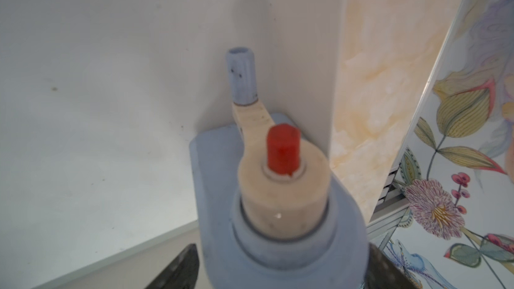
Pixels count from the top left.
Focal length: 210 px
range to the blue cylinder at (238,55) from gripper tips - 0.085 m
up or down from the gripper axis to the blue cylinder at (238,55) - up
